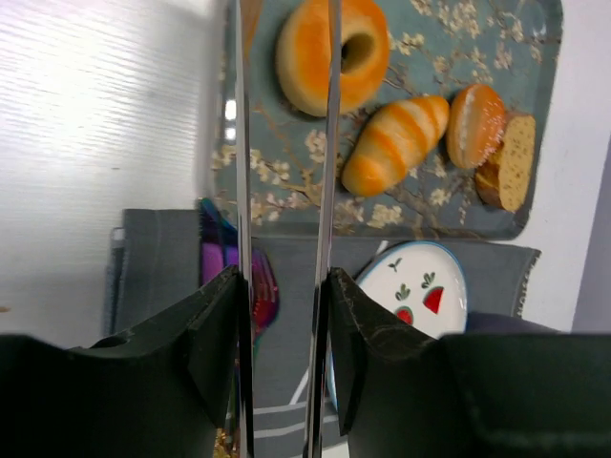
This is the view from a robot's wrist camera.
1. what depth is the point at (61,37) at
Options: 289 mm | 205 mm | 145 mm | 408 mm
205 mm
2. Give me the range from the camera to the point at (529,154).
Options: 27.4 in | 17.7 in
17.7 in
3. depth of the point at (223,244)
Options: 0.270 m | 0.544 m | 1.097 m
0.270 m
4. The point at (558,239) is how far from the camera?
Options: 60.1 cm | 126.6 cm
60.1 cm
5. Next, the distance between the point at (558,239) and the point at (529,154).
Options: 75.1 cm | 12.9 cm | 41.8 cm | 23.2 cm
23.2 cm
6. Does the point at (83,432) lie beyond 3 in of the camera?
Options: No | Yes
No
